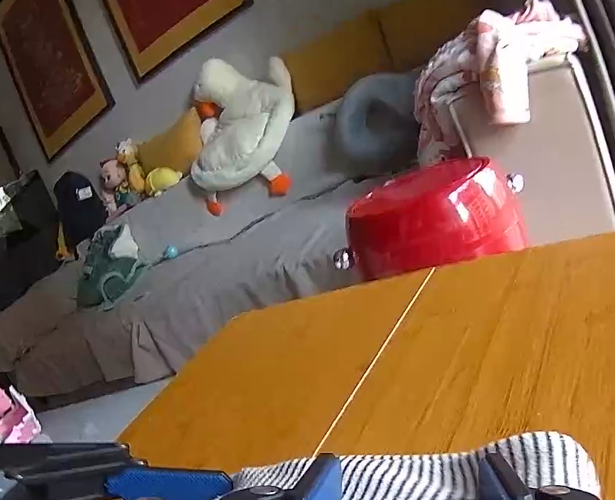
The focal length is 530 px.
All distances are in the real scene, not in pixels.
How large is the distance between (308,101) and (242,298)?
2.784ft

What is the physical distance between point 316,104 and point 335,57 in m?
0.181

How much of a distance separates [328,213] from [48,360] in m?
1.389

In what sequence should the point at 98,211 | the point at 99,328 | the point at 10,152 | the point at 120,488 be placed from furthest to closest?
the point at 10,152, the point at 98,211, the point at 99,328, the point at 120,488

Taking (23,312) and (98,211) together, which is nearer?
(23,312)

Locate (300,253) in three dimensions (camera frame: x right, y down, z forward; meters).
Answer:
(-0.017, 0.009, 1.228)

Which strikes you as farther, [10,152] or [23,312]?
[10,152]

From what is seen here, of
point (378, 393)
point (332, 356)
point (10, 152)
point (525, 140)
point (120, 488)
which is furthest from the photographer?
point (10, 152)

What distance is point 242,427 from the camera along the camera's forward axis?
0.379 meters

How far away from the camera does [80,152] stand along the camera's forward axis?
2.654m

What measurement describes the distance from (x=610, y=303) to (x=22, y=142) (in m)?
3.299

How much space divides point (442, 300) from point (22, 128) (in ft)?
10.311

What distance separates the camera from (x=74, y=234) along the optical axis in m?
2.617

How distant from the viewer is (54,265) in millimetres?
2741

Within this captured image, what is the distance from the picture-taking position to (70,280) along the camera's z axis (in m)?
2.444

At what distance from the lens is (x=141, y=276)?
2.034 meters

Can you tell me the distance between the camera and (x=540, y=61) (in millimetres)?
831

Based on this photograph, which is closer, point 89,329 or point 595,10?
point 595,10

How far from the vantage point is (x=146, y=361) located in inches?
62.64

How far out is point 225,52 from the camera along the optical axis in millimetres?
2050

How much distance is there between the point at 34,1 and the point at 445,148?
2.579 meters

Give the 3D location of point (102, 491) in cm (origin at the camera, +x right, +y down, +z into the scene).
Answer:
(-10.3, 10.8, 22.0)

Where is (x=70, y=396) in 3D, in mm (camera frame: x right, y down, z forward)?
(-1014, 558, 2002)
